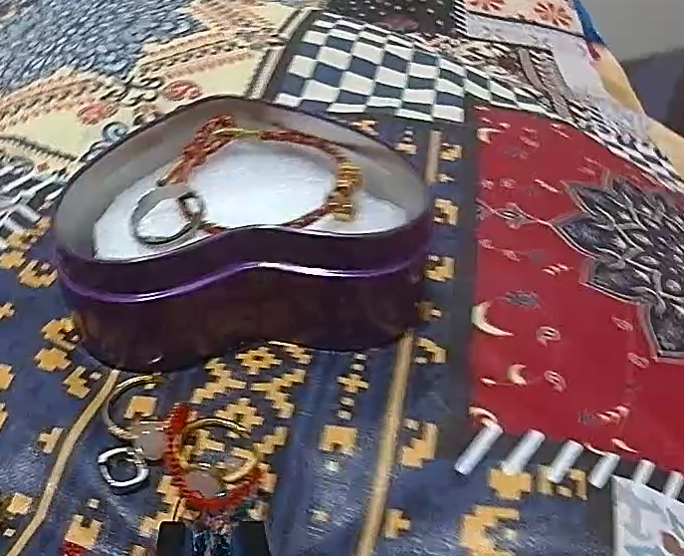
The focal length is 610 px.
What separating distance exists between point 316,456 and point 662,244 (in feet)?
0.533

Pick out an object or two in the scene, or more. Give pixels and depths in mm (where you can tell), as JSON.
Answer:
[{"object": "patchwork cloth", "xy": [618, 352], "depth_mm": 165}, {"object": "red-gold bracelet", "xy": [270, 172]}, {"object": "purple heart-shaped tin", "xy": [240, 297], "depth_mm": 146}, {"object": "red beaded bracelet", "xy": [210, 491]}]

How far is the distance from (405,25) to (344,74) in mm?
334

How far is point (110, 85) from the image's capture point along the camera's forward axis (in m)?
0.260

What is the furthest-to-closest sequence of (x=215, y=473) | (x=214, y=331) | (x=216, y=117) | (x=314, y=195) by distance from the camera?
(x=216, y=117) → (x=314, y=195) → (x=214, y=331) → (x=215, y=473)

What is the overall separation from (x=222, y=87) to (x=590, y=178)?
164 millimetres

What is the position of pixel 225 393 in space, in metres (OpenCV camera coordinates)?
(-0.028, 0.027, 0.144)

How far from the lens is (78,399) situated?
137 mm

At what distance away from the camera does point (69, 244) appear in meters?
0.143

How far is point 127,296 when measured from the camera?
0.442 ft

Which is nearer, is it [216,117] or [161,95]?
[216,117]

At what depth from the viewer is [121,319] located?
138mm

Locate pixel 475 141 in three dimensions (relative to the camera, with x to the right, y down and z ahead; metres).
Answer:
(0.057, -0.057, 0.250)

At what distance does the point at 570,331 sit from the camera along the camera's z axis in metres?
0.169

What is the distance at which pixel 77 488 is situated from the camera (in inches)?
4.65

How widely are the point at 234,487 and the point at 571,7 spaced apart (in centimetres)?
66.6

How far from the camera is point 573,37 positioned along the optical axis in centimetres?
58.1

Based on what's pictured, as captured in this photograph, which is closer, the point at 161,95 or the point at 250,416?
the point at 250,416
